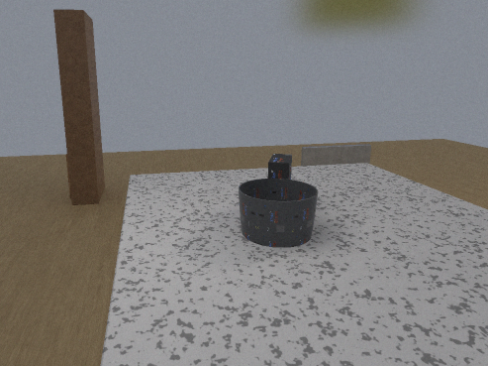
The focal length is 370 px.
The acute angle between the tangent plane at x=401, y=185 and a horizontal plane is 0°.
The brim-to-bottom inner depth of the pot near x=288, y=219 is 76 mm.
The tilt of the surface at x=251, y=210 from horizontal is 86°.
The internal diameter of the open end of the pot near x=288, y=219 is 129 mm.
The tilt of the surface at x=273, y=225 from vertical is 5°.
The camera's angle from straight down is 74°.
